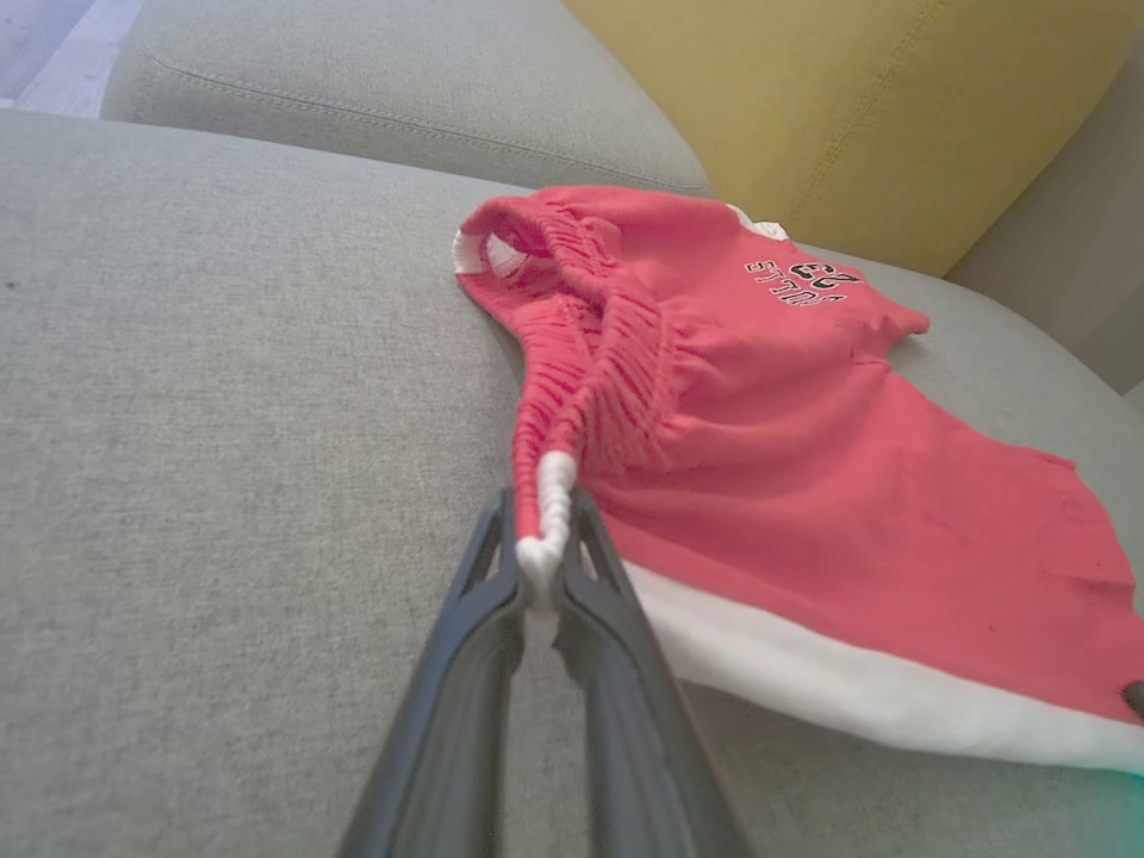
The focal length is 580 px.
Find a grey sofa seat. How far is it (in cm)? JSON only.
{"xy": [148, 373], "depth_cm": 18.3}
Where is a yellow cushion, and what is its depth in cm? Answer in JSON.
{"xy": [874, 114], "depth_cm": 50.9}
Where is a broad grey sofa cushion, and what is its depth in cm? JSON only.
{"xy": [471, 87], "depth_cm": 57.6}
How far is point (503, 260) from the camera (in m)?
0.258
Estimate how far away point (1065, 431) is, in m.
0.364
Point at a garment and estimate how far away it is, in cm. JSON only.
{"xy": [878, 567], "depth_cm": 19.9}
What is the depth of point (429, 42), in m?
0.609
